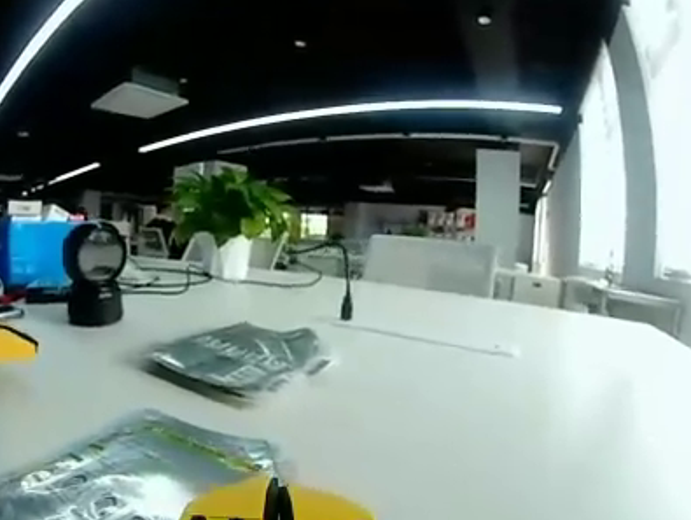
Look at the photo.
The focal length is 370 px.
> Report the depth value at the potted plant located at [238, 212].
Options: 440 mm | 1960 mm | 209 mm | 929 mm
929 mm
> Report the depth value at the white table located at [555, 449].
Options: 126 mm | 196 mm | 304 mm
196 mm
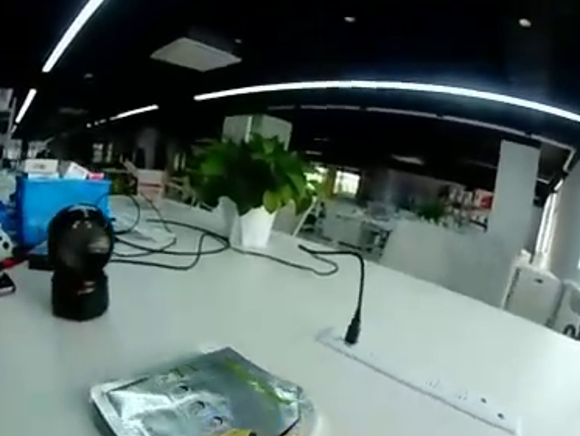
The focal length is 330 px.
> Report the depth value at the thin black gooseneck microphone located at [353, 330].
Options: 225 mm | 414 mm
414 mm
> Report the depth value at the white power strip located at [419, 383].
Options: 631 mm | 2258 mm | 1194 mm | 334 mm
334 mm
